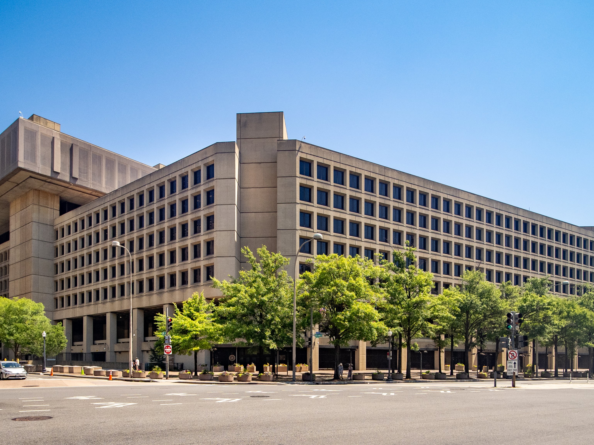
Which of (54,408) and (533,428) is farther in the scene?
(54,408)

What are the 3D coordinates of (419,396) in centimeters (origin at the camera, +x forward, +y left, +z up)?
(2598, -552, -787)

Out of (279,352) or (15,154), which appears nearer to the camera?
(279,352)

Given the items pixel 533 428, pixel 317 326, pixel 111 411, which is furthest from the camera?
pixel 317 326

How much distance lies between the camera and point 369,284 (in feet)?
161

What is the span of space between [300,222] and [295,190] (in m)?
3.52

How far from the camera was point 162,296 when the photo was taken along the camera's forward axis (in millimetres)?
67303

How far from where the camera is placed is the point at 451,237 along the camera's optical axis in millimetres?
77742

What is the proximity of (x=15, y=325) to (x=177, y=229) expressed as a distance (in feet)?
79.3

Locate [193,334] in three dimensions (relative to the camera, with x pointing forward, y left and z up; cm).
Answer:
(4794, 880, -950)

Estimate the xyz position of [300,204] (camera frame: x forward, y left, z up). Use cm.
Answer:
(6112, -41, 194)

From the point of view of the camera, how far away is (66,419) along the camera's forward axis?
619 inches

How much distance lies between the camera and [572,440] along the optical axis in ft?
41.6

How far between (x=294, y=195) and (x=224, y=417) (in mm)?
45210

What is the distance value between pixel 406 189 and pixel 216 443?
64.7m

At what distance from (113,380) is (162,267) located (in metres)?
24.3

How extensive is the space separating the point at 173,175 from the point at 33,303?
26.3 m

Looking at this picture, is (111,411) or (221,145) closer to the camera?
(111,411)

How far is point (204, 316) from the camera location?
163ft

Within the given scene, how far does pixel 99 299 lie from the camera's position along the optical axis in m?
78.7

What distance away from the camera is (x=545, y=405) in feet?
70.4

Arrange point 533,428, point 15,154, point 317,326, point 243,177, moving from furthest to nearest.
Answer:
point 15,154 > point 243,177 > point 317,326 > point 533,428

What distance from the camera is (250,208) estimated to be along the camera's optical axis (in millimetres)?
63126
